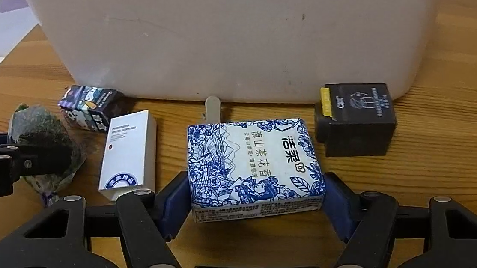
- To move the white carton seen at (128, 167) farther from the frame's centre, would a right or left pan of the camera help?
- Right.
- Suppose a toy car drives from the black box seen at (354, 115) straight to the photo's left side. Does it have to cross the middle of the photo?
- Yes.
